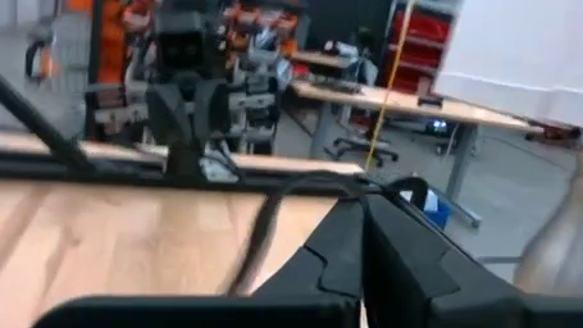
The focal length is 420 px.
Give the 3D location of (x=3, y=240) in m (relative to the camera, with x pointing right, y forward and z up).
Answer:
(-0.299, 0.454, -0.079)

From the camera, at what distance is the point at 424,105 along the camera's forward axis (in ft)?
8.492

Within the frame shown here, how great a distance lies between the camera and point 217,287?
44.2cm

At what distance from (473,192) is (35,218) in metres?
3.507

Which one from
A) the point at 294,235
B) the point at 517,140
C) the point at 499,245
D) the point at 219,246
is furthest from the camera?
the point at 517,140

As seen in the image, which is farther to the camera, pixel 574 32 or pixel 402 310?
pixel 574 32

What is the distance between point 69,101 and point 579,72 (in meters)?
2.644

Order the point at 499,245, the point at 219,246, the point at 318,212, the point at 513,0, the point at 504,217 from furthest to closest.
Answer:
the point at 504,217 > the point at 499,245 > the point at 318,212 > the point at 219,246 > the point at 513,0

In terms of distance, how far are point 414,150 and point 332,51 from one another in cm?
128.7

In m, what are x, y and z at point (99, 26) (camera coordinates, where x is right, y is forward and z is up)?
(-0.956, 2.091, 0.690)

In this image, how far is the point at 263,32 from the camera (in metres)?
2.035

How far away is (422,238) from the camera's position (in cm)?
7.5

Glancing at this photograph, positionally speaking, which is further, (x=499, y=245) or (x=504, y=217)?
(x=504, y=217)

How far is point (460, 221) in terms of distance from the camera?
2876mm

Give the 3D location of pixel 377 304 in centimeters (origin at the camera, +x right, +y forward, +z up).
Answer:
(1.8, 8.6, -2.9)

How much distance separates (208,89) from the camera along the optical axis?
15.22 inches

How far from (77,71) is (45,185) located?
2.015m

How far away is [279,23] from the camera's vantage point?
204.2 cm

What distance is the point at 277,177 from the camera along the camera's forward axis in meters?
0.713

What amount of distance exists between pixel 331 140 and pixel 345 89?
1.168m

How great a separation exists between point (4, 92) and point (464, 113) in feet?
8.788

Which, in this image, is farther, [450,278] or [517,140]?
[517,140]

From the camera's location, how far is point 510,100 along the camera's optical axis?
204 mm
